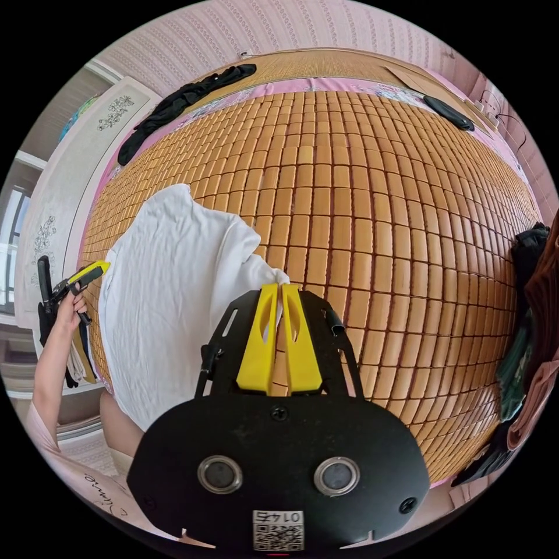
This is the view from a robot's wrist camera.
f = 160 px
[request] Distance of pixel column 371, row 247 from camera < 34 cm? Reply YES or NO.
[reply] YES.
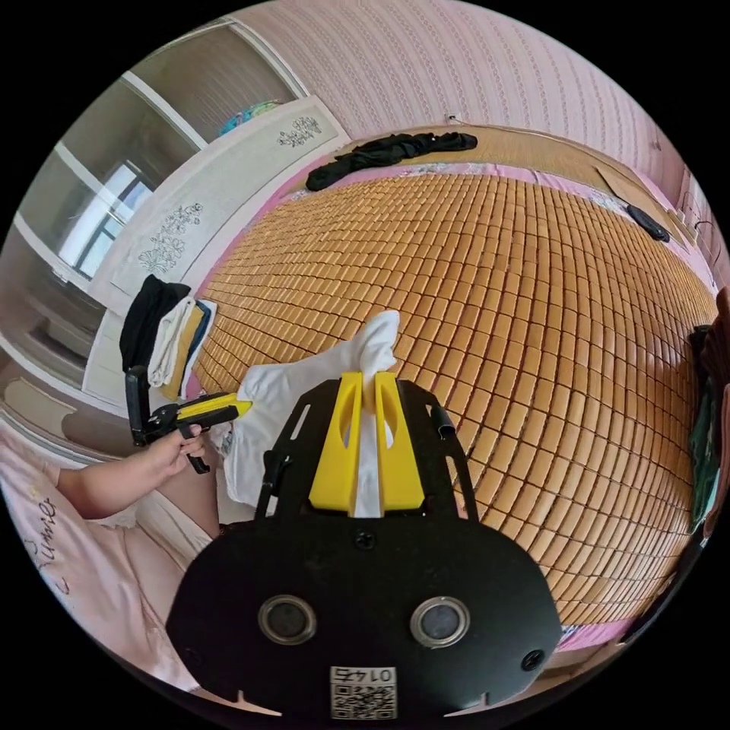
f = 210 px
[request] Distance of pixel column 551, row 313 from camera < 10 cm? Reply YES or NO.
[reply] NO.
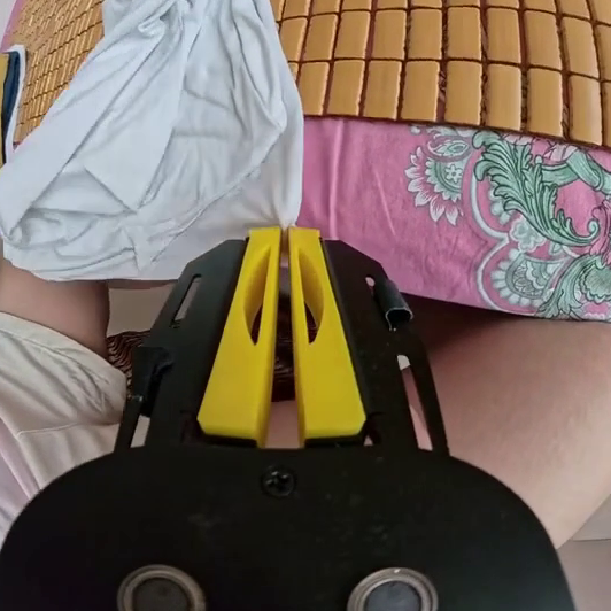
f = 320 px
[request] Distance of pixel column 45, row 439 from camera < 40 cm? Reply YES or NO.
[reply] YES.
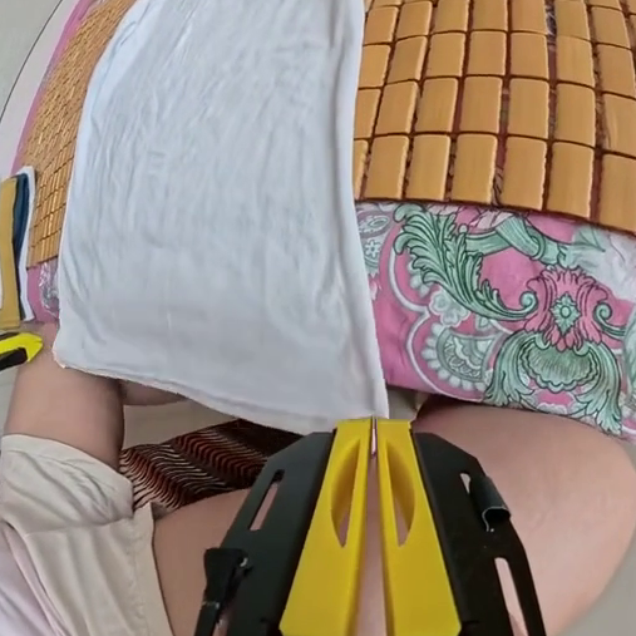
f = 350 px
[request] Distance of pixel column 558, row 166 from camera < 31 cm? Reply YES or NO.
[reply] YES.
